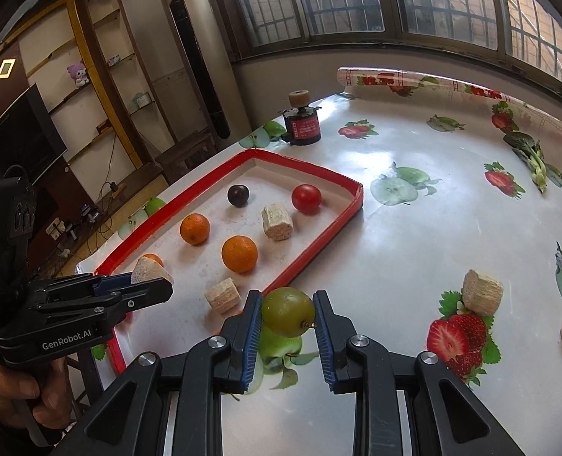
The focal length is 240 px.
| nearer of pixel <145, 187> and the green fruit near <288, 310> | the green fruit near <288, 310> |
| pixel <391, 206> ↔ pixel <288, 346> distance | 18.4 cm |
| estimated depth of pixel <290, 163> | 30.6 cm |
| 3D distance between the green fruit near <288, 310> and pixel <344, 127> | 39.8 cm |
